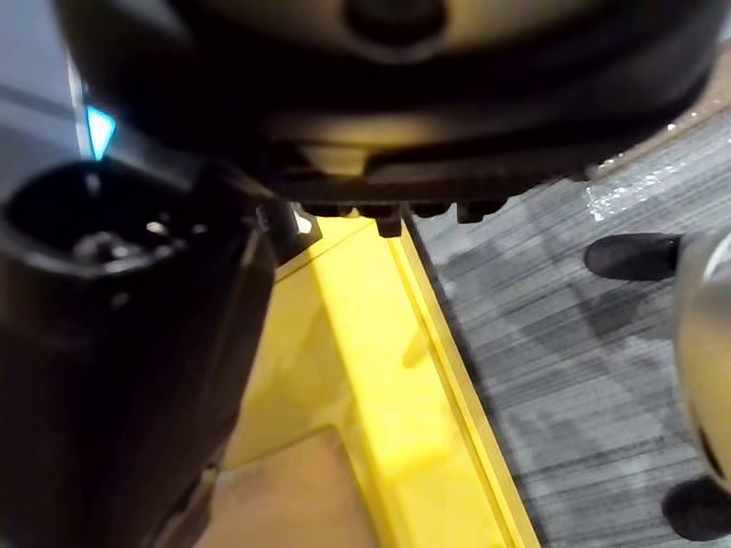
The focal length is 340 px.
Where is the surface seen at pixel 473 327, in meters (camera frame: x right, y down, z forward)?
(0.190, 0.082, 0.650)

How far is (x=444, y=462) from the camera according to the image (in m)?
0.436

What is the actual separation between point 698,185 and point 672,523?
0.494 metres

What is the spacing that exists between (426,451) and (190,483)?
439 millimetres

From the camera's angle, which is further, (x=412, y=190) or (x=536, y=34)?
(x=412, y=190)

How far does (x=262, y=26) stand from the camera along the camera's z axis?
40 millimetres

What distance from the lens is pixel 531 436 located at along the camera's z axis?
0.602 m

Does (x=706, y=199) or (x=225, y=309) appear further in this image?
(x=706, y=199)

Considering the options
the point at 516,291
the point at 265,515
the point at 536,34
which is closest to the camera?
the point at 536,34

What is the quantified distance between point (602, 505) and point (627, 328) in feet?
0.946

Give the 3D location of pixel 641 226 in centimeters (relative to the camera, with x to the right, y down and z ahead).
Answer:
(41.0, -8.8, 52.4)

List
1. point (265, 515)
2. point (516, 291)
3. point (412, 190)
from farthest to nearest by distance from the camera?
point (516, 291) > point (265, 515) > point (412, 190)

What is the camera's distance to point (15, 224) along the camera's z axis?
37 millimetres

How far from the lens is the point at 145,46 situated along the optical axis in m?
0.040

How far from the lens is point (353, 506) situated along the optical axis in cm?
44.5

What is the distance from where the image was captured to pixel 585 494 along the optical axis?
1.848 feet

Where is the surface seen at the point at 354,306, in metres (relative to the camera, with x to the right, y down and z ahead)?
(-0.026, 0.033, 0.497)

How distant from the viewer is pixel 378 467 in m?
0.476

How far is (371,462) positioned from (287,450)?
0.137m

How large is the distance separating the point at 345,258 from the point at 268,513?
31.7 centimetres

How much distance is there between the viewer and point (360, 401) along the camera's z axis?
492 mm

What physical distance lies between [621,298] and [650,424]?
0.193 m
